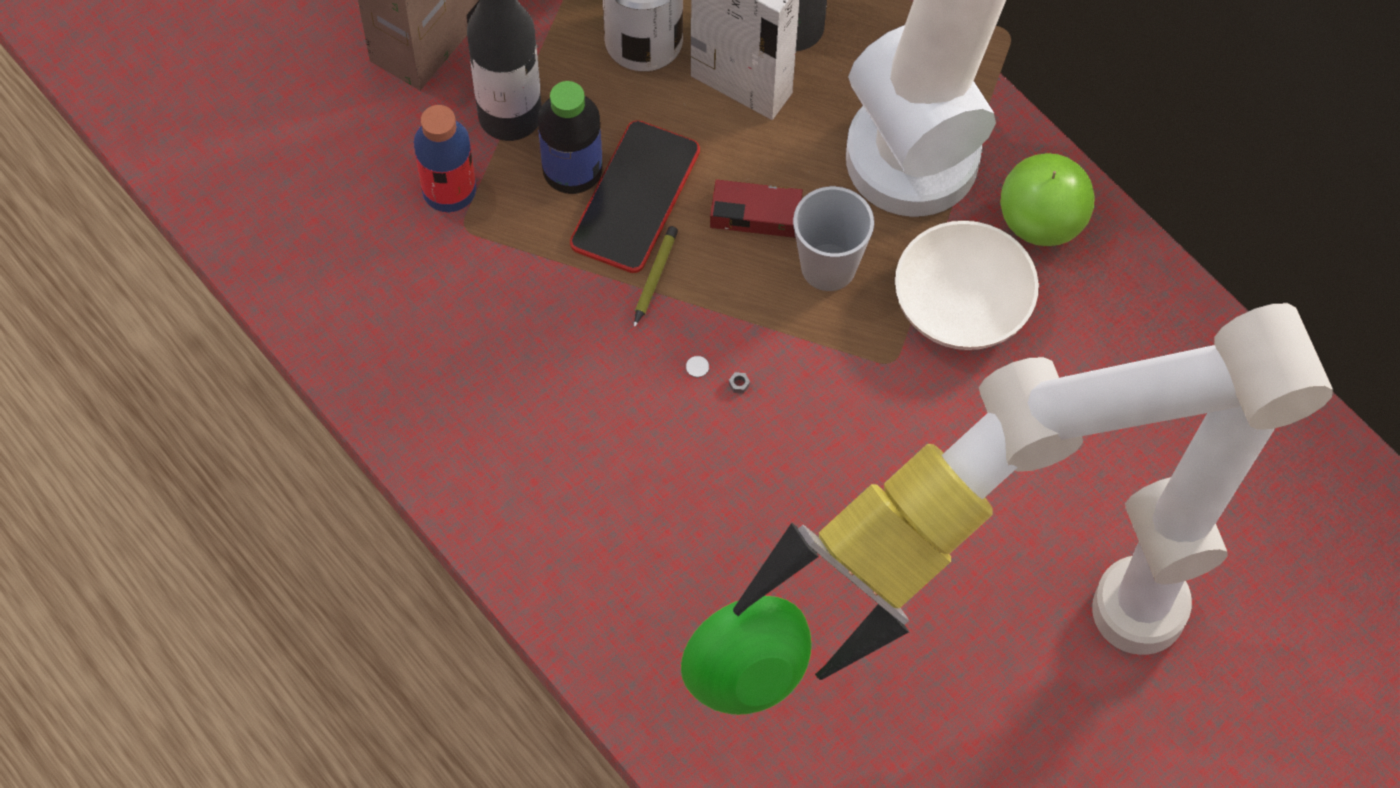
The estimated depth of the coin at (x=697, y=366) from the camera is 7.3 feet.
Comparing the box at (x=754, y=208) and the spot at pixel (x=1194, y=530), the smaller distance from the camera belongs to the spot at pixel (x=1194, y=530).
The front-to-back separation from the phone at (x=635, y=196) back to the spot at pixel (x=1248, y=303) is 2.0 feet.
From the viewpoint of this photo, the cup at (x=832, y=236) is 7.5 feet away.
